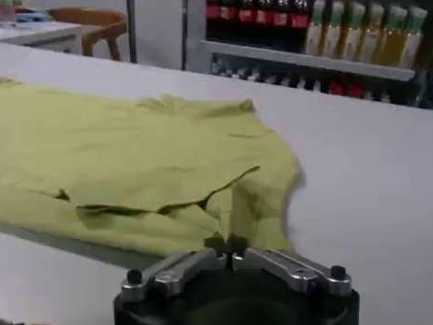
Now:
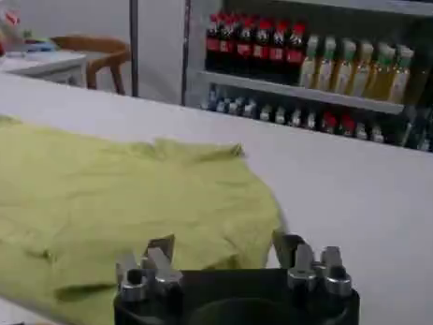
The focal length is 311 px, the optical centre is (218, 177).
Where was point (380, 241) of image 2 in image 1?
[403, 197]
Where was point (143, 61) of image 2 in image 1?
[141, 34]
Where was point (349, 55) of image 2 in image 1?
[357, 18]
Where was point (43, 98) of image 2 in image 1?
[37, 65]
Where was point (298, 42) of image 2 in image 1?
[304, 6]
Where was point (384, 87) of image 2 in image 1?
[395, 52]
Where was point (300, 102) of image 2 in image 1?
[305, 71]
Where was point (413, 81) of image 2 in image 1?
[426, 44]
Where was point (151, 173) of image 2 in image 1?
[154, 134]
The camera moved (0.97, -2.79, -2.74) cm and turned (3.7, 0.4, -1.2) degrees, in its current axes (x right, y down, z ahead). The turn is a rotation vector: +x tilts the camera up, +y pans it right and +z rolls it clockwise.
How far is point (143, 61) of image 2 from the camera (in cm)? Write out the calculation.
Same point in image 1: (141, 34)
Lens distortion: small
Without the rotation = (141, 34) rotated by (-3.7, -0.4, 1.2) degrees = (144, 56)
Disparity in y = 56 - 61 = -5 px, too small to triangulate
Depth by eye: about 209.4 cm
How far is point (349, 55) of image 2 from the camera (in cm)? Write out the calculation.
Same point in image 1: (357, 18)
Lens distortion: small
Without the rotation = (357, 18) rotated by (-3.7, -0.4, 1.2) degrees = (353, 46)
Disparity in y = 46 - 55 = -9 px, too small to triangulate
Depth by eye: about 123.4 cm
